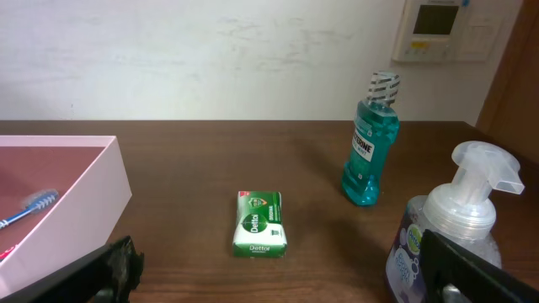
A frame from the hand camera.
The wall thermostat is the target; the vertical direction the green soap packet needs to travel in the image is up.
In this shot, the vertical image direction of the pump bottle at (453,211) with respect to the wall thermostat is down.
The side of the image the teal mouthwash bottle at (376,120) must move toward to reach the green soap packet is the left.
In the image, the wall thermostat is, relative to the green soap packet, on the right.
Sliding the green soap packet over to the teal mouthwash bottle at (376,120) would move it in the image in this vertical direction: up.
Compared with the green soap packet, the pump bottle at (453,211) sits to the right in the photo.
Pushing the wall thermostat to the pump bottle at (453,211) moves it, in depth from the camera, closer
